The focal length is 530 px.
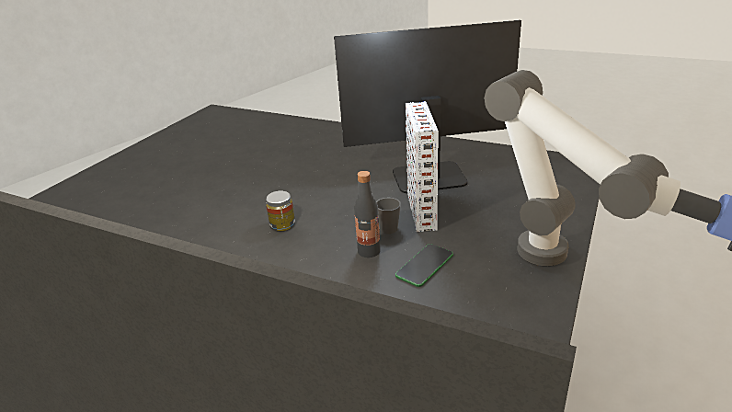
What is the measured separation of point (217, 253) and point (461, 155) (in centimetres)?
132.4

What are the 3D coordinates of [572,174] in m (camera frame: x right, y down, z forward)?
(0.666, -0.102, 1.689)

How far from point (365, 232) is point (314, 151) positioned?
0.70 m

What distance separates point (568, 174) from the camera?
5.545 ft

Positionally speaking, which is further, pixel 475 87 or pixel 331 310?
pixel 475 87

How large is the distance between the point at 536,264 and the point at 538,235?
0.07 m

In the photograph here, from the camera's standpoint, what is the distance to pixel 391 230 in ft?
4.78

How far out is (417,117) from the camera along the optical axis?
1.39 meters

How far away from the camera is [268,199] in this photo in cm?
147.4

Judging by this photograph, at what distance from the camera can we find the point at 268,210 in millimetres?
1480

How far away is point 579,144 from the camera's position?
3.465ft

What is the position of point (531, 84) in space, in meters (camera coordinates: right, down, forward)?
(0.375, -0.277, 1.187)

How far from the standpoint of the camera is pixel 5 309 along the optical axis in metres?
1.00

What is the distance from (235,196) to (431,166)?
26.71 inches

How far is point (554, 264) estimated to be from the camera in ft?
4.25

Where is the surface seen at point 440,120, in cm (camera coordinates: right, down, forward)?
(22.5, -25.8, 159.3)

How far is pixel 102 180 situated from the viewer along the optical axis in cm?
184.7

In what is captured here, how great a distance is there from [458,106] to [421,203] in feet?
1.24

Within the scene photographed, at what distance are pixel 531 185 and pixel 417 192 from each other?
0.30 meters
